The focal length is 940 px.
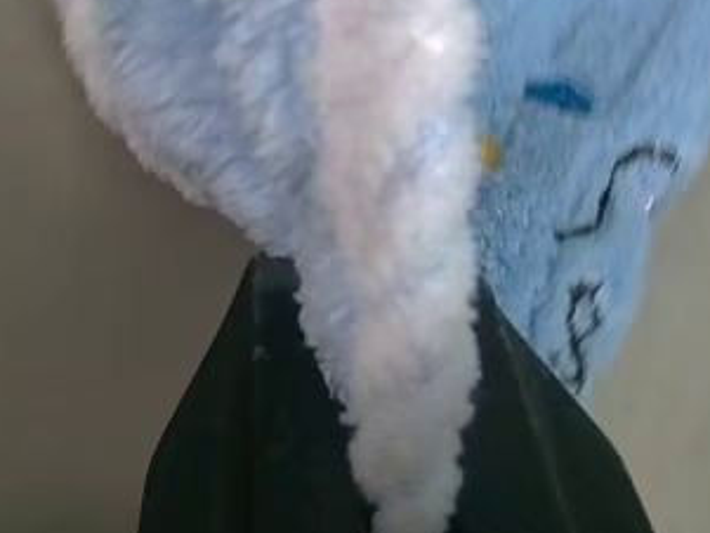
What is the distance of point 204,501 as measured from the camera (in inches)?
2.41

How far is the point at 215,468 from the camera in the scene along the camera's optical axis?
63mm

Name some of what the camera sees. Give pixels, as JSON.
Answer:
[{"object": "white hem", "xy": [385, 199]}]

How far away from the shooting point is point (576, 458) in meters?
0.07

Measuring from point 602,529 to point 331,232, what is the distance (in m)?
0.03

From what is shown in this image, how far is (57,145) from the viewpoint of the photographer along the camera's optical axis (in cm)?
9.3

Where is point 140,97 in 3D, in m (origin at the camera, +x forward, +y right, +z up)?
(0.082, -0.019, 0.015)

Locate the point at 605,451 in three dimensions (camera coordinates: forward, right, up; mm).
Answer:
(70, 18, -13)

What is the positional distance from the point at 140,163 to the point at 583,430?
0.05 m

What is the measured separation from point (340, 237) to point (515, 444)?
18 mm

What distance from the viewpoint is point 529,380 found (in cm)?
7.0

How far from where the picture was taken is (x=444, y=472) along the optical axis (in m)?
0.06

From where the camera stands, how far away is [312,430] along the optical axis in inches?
2.50

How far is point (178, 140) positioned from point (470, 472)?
0.126 feet

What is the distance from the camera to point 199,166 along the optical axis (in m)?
0.08
